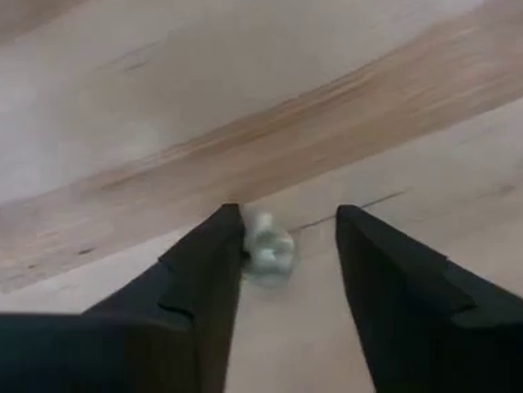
- fingertip distance (the pale grey trinket near (267, 247)): 0.016 metres
